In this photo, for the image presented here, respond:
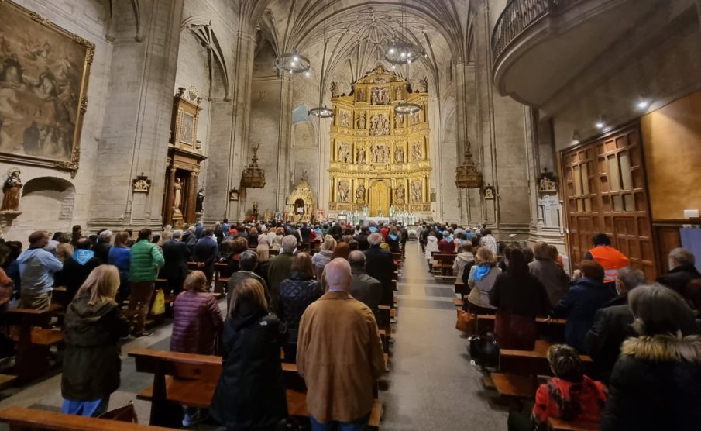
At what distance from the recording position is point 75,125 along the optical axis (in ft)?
27.0

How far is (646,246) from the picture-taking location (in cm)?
513

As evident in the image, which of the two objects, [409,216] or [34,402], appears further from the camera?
[409,216]

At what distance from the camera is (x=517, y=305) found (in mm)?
2846

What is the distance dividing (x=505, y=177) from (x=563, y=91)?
12.7 ft

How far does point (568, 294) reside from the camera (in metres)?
2.63

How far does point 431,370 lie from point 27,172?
995cm

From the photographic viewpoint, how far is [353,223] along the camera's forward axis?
24.8 metres

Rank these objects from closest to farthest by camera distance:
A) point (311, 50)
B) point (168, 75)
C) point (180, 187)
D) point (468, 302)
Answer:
point (468, 302)
point (168, 75)
point (180, 187)
point (311, 50)

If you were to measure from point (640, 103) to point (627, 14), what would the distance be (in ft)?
4.73

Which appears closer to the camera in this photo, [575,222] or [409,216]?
[575,222]

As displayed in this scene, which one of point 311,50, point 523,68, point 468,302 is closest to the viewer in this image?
point 468,302

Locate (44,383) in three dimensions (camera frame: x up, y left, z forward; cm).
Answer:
(-165, 302, 301)

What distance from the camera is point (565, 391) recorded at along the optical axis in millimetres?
1616

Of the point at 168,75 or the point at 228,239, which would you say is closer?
the point at 228,239

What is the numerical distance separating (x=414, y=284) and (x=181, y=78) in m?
13.0

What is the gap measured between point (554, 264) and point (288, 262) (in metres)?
3.12

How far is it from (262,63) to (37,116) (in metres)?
13.6

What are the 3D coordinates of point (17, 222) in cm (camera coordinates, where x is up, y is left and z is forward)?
(-17, 806, 731)

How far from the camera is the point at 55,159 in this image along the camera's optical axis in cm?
781

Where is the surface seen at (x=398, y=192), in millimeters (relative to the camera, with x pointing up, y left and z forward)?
(2057, -4265, 27246)

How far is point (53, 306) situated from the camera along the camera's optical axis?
3.16m

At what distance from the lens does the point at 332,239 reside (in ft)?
14.8
